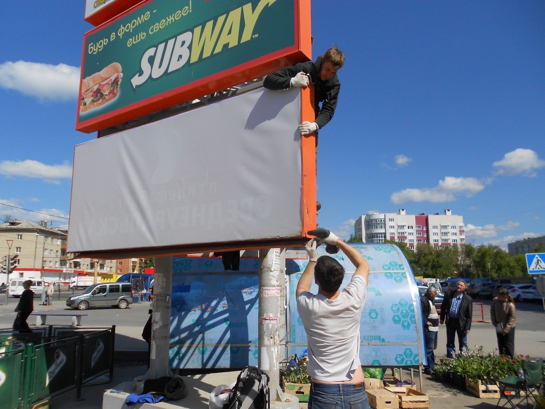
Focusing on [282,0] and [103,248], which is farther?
[103,248]

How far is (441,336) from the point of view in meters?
15.0

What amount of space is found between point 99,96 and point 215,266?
4309 millimetres

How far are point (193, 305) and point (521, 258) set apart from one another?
83.2m

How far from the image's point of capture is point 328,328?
8.78ft

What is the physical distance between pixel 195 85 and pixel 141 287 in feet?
113

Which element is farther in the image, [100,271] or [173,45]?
[100,271]

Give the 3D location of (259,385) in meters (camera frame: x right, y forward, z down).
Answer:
(-0.15, 4.42, 2.09)

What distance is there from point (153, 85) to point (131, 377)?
22.5 ft

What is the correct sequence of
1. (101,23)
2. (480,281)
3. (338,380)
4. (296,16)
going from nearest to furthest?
(338,380) → (296,16) → (101,23) → (480,281)

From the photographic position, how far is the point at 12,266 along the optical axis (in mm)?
29781

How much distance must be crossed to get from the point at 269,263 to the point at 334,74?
3205 mm

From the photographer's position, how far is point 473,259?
6681cm

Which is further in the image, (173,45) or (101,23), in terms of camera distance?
(101,23)

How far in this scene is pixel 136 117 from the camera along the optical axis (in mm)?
6551

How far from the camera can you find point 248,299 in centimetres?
847

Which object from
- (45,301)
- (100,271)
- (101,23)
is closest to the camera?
(101,23)

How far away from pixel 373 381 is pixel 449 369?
6.95ft

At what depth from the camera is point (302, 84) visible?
422 cm

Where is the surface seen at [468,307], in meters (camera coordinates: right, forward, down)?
(4.60, 8.97, 2.42)

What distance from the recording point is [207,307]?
848 cm

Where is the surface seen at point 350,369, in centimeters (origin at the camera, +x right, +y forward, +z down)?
(54, 265, 114)

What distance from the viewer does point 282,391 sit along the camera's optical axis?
621 centimetres
